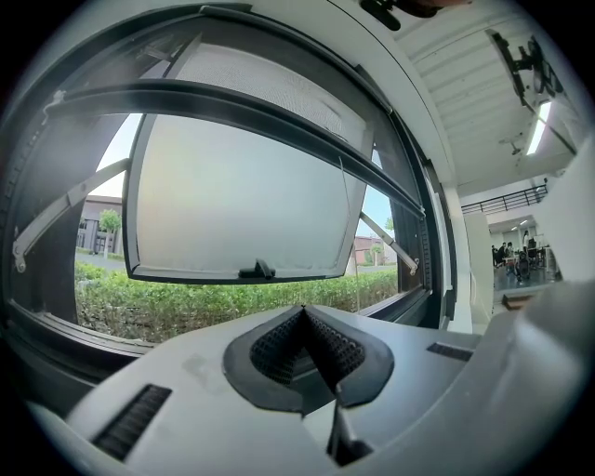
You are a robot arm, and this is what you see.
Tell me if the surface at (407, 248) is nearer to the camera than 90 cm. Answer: Yes.
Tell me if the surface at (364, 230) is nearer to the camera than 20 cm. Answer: No.
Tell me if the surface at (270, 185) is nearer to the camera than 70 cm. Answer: Yes.
